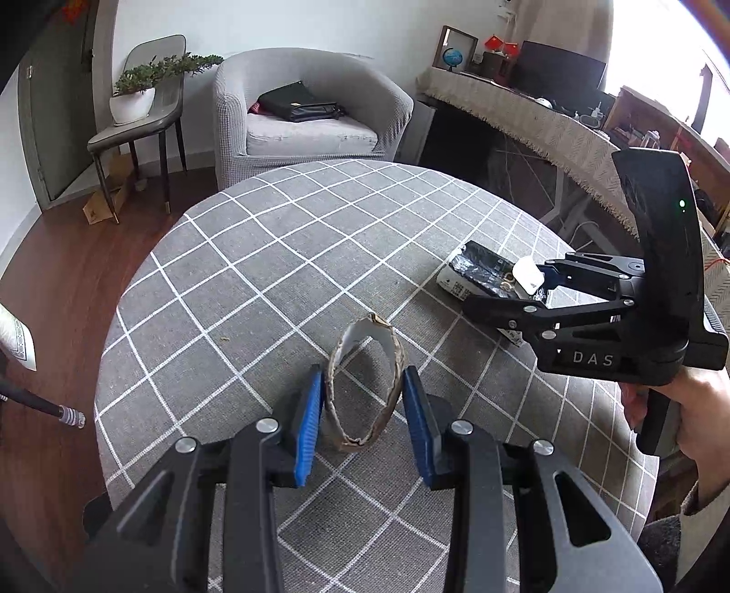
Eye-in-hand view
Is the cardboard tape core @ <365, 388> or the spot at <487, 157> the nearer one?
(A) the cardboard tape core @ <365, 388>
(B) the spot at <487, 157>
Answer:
(A) the cardboard tape core @ <365, 388>
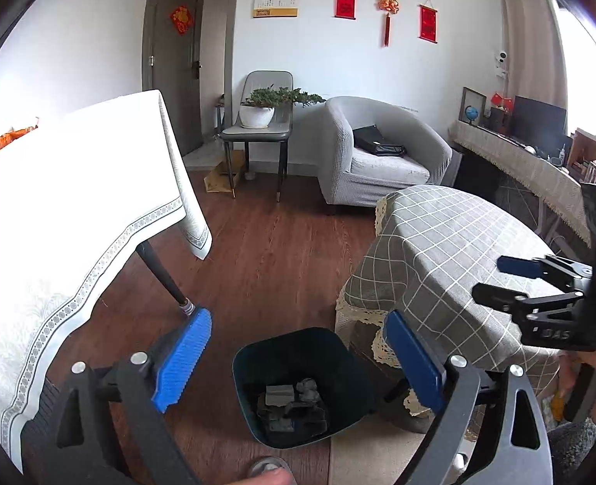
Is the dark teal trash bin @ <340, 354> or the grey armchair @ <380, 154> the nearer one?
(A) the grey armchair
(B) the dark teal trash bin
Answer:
(B) the dark teal trash bin
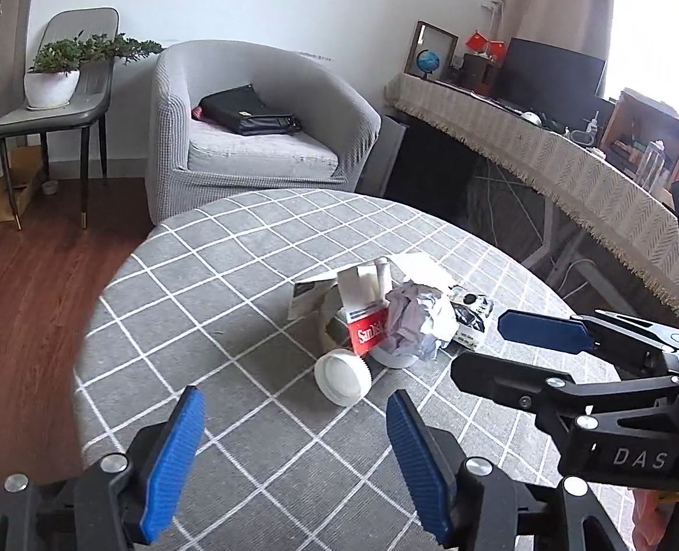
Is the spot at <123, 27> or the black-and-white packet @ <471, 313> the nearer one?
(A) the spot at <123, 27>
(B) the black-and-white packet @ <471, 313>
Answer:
(B) the black-and-white packet @ <471, 313>
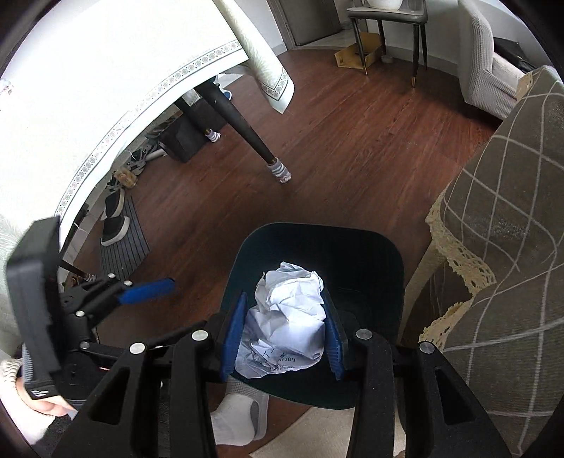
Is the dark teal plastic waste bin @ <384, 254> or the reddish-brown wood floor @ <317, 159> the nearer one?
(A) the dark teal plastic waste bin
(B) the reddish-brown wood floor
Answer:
(A) the dark teal plastic waste bin
